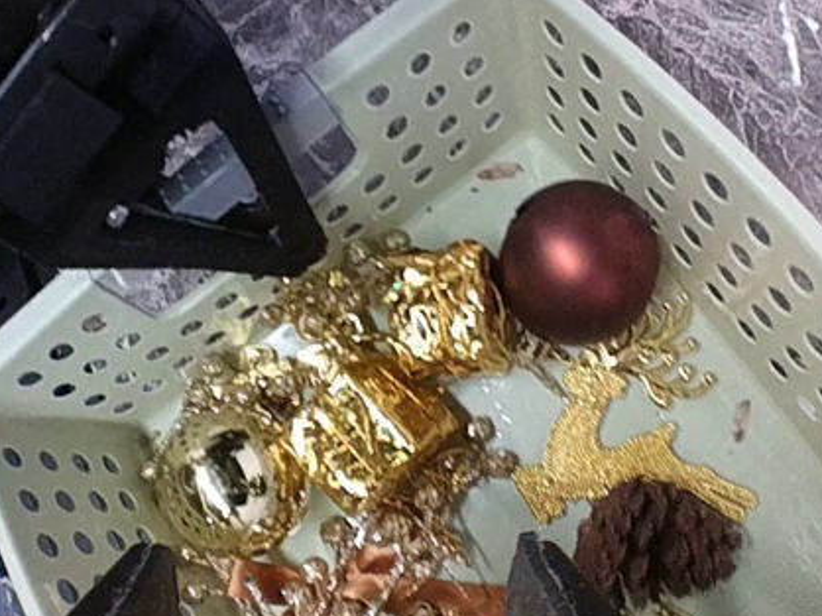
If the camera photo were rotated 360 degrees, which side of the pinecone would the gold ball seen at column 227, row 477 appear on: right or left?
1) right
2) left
2)

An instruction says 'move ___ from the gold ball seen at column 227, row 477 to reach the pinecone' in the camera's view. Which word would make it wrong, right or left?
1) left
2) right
1)

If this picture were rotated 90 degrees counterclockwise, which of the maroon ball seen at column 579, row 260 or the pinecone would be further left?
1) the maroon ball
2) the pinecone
1)

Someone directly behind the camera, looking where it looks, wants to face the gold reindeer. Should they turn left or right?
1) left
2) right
2)

